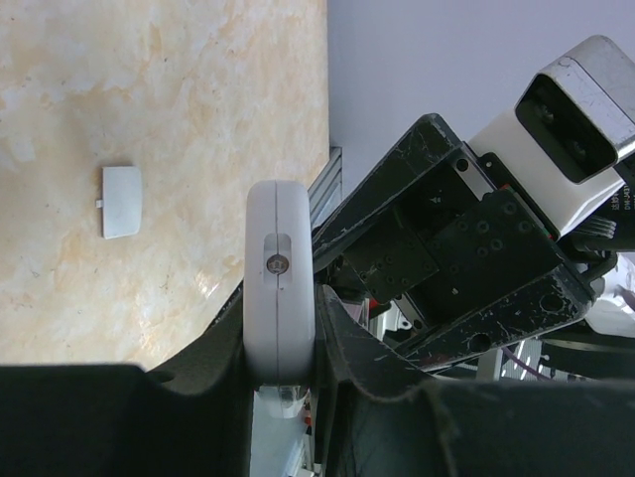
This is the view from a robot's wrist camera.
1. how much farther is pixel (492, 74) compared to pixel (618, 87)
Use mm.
Pixel (492, 74) sits 537mm further back.
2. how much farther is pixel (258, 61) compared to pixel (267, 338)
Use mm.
Pixel (258, 61) sits 369mm further back.
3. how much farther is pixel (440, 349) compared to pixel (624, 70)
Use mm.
Pixel (440, 349) sits 40mm further back.
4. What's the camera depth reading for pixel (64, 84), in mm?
Somewhere near 237mm.
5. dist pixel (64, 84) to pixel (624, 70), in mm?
Straight line: 268mm.
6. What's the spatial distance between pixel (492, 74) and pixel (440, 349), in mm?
About 625mm.
